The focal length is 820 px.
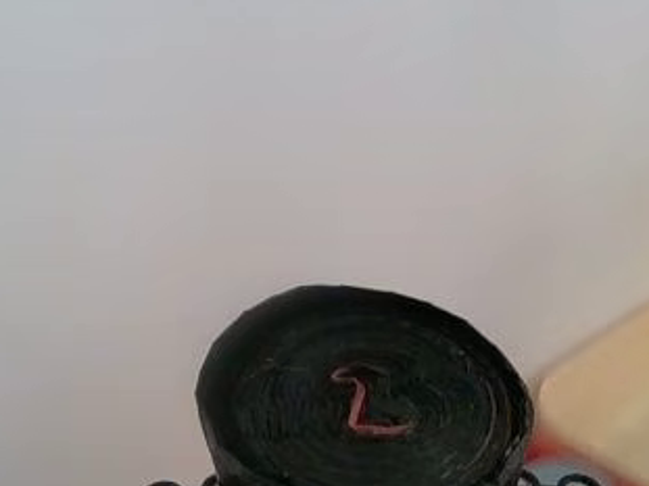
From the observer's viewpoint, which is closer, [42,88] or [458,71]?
[42,88]

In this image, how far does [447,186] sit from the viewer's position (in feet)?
1.325

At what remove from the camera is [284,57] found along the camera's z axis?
320 millimetres

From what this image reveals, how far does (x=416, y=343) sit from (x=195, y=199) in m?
0.183

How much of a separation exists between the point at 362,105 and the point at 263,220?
0.065m

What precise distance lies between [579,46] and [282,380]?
1.173ft

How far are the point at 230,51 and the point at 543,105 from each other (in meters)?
0.194

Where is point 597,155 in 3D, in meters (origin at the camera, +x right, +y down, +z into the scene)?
(0.156, -0.049, 0.475)

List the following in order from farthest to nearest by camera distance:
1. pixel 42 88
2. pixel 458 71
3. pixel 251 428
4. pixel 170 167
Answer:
pixel 458 71
pixel 170 167
pixel 42 88
pixel 251 428

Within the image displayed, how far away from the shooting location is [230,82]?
30.7 centimetres

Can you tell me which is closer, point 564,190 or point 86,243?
point 86,243

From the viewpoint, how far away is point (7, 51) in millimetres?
251

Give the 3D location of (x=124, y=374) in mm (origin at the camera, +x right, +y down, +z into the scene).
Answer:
(-75, 49, 306)

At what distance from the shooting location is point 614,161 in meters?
0.488

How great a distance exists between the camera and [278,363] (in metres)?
0.134

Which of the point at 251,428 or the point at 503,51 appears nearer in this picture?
the point at 251,428

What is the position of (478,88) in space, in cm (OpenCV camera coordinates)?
(7.3, -7.2, 39.8)

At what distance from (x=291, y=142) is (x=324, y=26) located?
0.046m

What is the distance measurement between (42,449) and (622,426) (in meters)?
0.418

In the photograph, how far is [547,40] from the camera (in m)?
0.420

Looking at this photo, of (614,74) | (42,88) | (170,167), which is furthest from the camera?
(614,74)

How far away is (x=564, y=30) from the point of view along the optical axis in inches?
16.77

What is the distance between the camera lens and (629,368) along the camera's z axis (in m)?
0.559
